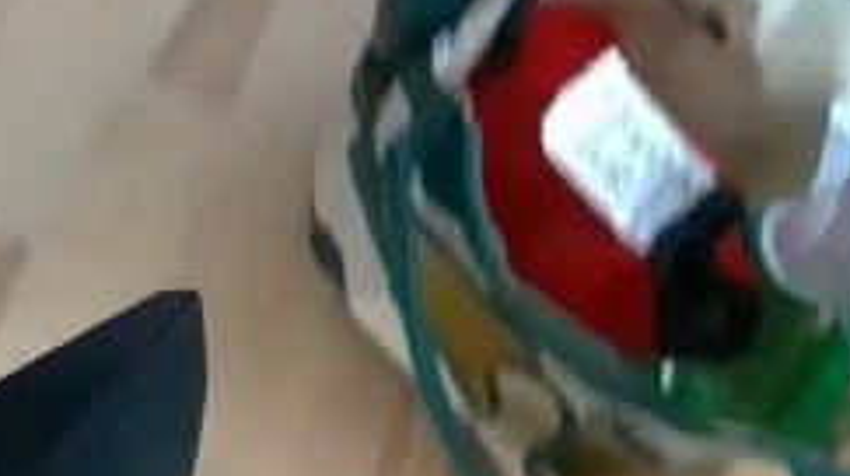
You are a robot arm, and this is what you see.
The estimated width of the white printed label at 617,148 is 27 millimetres.
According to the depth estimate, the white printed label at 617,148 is 253 millimetres from the camera.
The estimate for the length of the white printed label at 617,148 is 38 millimetres.
